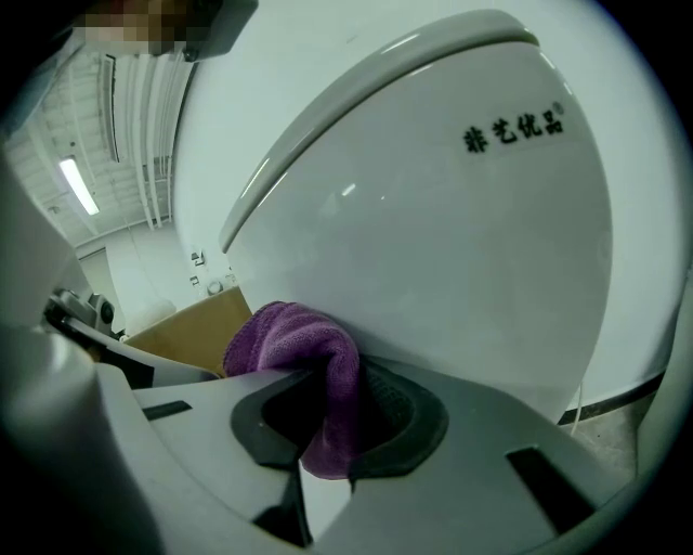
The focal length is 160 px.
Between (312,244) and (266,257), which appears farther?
(266,257)

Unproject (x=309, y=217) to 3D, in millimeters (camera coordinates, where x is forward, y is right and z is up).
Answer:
(96, -21, 35)

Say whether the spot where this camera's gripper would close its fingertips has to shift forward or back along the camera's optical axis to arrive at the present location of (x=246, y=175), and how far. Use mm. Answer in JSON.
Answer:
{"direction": "forward", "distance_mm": 367}

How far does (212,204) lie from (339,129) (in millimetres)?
1053

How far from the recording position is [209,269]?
3.986 ft

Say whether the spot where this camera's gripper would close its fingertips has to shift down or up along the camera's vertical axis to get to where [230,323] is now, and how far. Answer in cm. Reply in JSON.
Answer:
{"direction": "down", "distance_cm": 4.9}

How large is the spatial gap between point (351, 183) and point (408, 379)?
0.326 ft

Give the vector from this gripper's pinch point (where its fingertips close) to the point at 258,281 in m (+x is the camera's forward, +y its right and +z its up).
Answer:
(0.062, -0.088, 0.045)

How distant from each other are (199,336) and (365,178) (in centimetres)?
36.9

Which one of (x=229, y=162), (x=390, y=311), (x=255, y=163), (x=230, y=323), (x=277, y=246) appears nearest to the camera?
(x=390, y=311)

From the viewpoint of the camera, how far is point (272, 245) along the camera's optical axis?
128 mm

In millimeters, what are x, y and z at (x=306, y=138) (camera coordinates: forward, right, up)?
(74, -21, 76)

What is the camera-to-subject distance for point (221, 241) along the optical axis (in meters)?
0.19

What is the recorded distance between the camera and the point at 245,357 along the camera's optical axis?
9.8 cm

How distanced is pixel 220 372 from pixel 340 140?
40.6 centimetres

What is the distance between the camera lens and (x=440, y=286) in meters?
0.07

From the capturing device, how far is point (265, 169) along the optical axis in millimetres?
100

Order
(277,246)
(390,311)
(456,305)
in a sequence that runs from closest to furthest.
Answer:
1. (456,305)
2. (390,311)
3. (277,246)

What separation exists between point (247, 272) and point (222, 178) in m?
0.75

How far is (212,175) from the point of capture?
0.65 m

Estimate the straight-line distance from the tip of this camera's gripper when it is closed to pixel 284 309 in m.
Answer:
0.05

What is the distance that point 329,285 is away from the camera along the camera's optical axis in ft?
0.35

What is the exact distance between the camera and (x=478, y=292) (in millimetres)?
61

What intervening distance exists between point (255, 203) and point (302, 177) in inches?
2.35

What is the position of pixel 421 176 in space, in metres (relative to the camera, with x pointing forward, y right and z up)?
(0.057, 0.032, 0.040)

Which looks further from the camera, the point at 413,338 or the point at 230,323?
the point at 230,323
